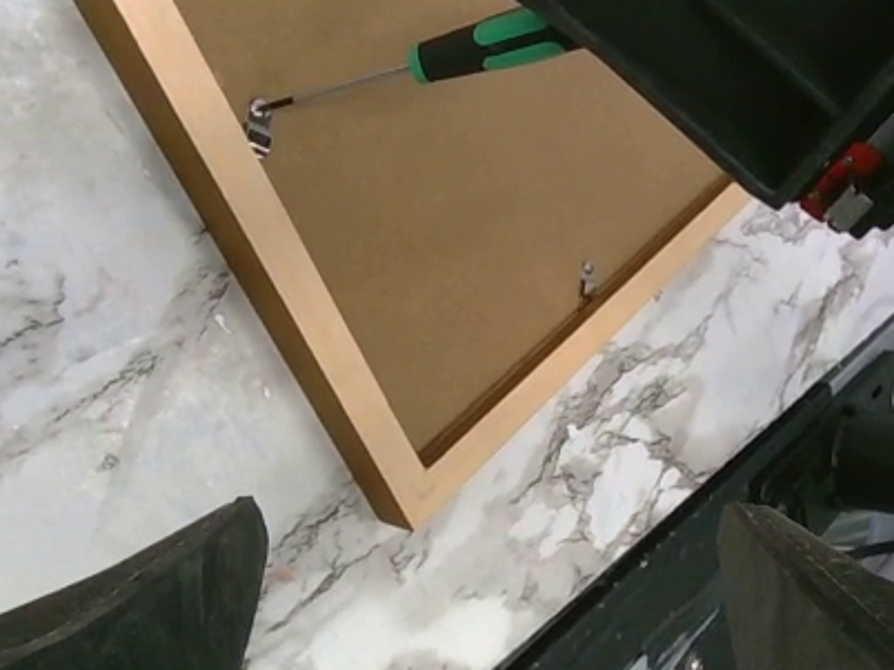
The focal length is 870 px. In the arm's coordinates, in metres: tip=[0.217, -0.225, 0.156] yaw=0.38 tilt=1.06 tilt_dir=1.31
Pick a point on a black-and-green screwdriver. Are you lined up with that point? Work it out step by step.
Black-and-green screwdriver: at (517, 38)
Where the gripper would land, going straight down: (150, 450)
Gap right in the image ~ 0.049 m
Gap up in the image ~ 0.102 m
Image right, in the arm's axes = (cos(yaw), sin(yaw)) = (cos(0.38), sin(0.38)) = (0.929, 0.371)
Image up, in the arm's axes = (-sin(yaw), cos(yaw)) = (-0.371, 0.929)
Move = gap right * image right + gap up * image up = 0.049 * (0.929, 0.371) + 0.102 * (-0.371, 0.929) = (0.008, 0.113) m
New position = tip + move = (0.217, -0.225) + (0.008, 0.113) = (0.225, -0.112) m
Length of the move = sqrt(0.008**2 + 0.113**2) = 0.113 m
Lined up (within 0.02 m)? 0.113 >= 0.02, so no
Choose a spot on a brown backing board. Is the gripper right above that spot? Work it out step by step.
Brown backing board: at (408, 241)
Where the gripper would land, going straight down: (150, 450)
Gap right in the image ~ 0.082 m
Gap up in the image ~ 0.063 m
Image right, in the arm's axes = (cos(yaw), sin(yaw)) = (cos(0.38), sin(0.38)) = (0.929, 0.371)
Image up, in the arm's axes = (-sin(yaw), cos(yaw)) = (-0.371, 0.929)
Move = gap right * image right + gap up * image up = 0.082 * (0.929, 0.371) + 0.063 * (-0.371, 0.929) = (0.053, 0.089) m
New position = tip + move = (0.217, -0.225) + (0.053, 0.089) = (0.270, -0.136) m
Length of the move = sqrt(0.053**2 + 0.089**2) = 0.104 m
Lined up (within 0.02 m)? 0.104 >= 0.02, so no
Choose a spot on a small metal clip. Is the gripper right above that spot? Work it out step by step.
Small metal clip: at (259, 119)
Where the gripper would land, going straight down: (150, 450)
Gap right in the image ~ 0.028 m
Gap up in the image ~ 0.093 m
Image right, in the arm's axes = (cos(yaw), sin(yaw)) = (cos(0.38), sin(0.38)) = (0.929, 0.371)
Image up, in the arm's axes = (-sin(yaw), cos(yaw)) = (-0.371, 0.929)
Move = gap right * image right + gap up * image up = 0.028 * (0.929, 0.371) + 0.093 * (-0.371, 0.929) = (-0.008, 0.097) m
New position = tip + move = (0.217, -0.225) + (-0.008, 0.097) = (0.209, -0.128) m
Length of the move = sqrt((-0.008)**2 + 0.097**2) = 0.097 m
Lined up (within 0.02 m)? 0.097 >= 0.02, so no
